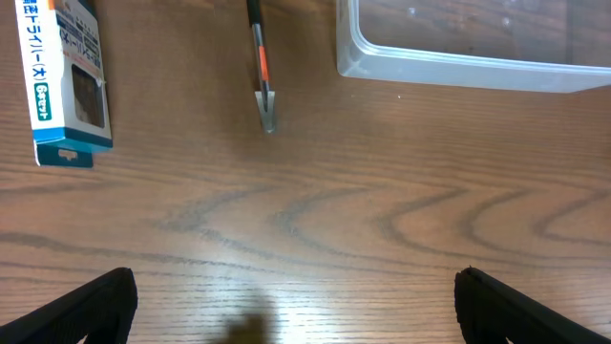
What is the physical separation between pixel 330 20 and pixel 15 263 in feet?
1.264

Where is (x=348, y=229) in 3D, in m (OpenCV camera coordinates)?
(0.043, 0.061, 0.330)

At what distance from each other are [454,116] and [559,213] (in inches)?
7.04

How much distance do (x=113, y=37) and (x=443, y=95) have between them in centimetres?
34.9

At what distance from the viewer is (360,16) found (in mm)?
337

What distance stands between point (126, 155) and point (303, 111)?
17.9cm

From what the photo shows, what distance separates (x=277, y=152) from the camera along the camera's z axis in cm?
32.0

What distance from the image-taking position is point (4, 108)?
0.925 ft

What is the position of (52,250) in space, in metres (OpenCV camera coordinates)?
(-0.238, 0.073, 0.286)

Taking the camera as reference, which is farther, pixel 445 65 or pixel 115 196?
pixel 115 196

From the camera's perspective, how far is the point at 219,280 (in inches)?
12.15

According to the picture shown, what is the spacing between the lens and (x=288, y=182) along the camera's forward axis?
321mm

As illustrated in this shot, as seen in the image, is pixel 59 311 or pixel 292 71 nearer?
pixel 59 311

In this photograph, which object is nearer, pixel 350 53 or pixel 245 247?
pixel 350 53

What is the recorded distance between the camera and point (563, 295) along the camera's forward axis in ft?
1.210

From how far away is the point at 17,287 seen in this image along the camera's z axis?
0.922 ft

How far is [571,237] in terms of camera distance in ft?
1.220
